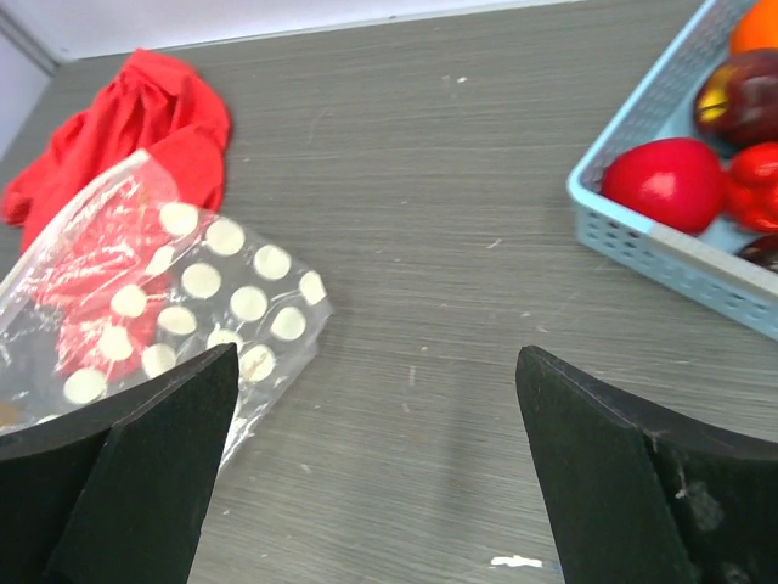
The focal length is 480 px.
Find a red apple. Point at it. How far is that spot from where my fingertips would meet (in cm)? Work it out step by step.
Where the fingertips would meet: at (375, 354), depth ≈ 14.9 cm
Red apple: at (669, 179), depth ≈ 31.9 cm
Forward = object depth - fingertip depth = 31.9 - 14.9 = 17.0 cm
Right of the fingertips ≈ 19.6 cm
Down from the fingertips ≈ -9.8 cm
Total distance = √(forward² + right² + down²) = √(17.0² + 19.6² + (-9.8)²) = 27.7 cm
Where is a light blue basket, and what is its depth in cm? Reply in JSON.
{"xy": [700, 268], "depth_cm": 29.9}
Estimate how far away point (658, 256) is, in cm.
33.1
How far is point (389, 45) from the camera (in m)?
0.572
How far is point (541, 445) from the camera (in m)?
0.125
